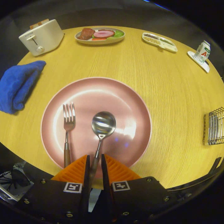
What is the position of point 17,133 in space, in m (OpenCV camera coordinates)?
(-0.196, 0.051, 0.141)

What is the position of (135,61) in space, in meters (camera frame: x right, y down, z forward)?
(0.064, -0.143, 0.221)

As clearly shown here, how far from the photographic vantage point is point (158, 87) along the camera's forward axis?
7.74 inches

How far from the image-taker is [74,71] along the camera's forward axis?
20.0 centimetres

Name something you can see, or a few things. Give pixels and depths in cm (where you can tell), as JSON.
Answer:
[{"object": "toaster", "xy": [42, 36]}, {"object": "blue cloth", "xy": [16, 85], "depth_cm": 12.8}, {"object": "pink plate", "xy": [133, 102], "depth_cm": 16.2}, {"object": "table", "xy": [157, 71], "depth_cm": 21.5}, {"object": "small tray", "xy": [160, 41]}]

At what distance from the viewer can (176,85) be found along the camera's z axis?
8.12 inches

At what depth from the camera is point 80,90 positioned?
0.167m

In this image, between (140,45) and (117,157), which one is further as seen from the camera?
(140,45)

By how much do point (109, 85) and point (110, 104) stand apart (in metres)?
0.037

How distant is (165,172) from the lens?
0.438ft

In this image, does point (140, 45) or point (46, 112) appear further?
point (140, 45)

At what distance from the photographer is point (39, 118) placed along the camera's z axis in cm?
15.8

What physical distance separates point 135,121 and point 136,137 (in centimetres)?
2.9

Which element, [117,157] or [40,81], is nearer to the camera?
[117,157]

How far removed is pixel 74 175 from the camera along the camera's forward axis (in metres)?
0.078

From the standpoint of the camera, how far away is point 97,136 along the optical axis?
148mm

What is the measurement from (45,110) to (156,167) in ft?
0.707

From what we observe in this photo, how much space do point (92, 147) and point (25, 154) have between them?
141mm
